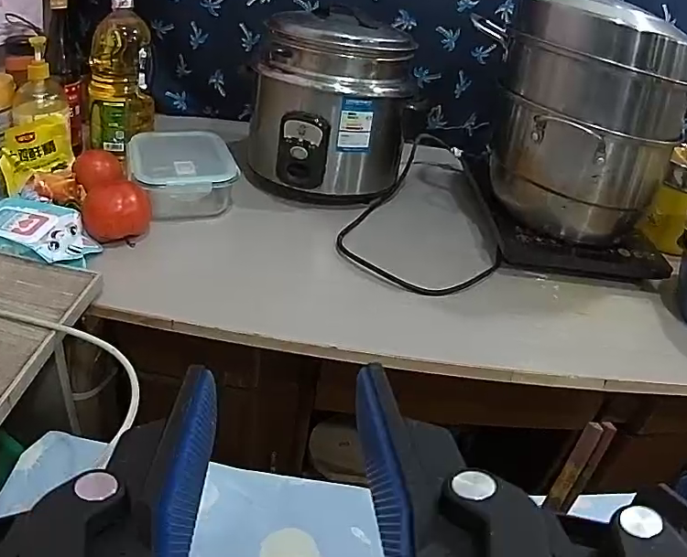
The patterned cloth @ x=275, y=518 has a depth from the camera of 42 centimeters.
The spot at x=128, y=244 appears at a camera distance of 67 centimeters.
Measured point to point, the spot at x=456, y=358 and the patterned cloth @ x=275, y=518 are 26 centimeters apart.
Checking the spot at x=456, y=358 against the spot at x=206, y=144, the farther from the camera turns out to be the spot at x=206, y=144.
Measured point to point, the spot at x=670, y=76 and the spot at x=663, y=358 are 35 centimeters apart.
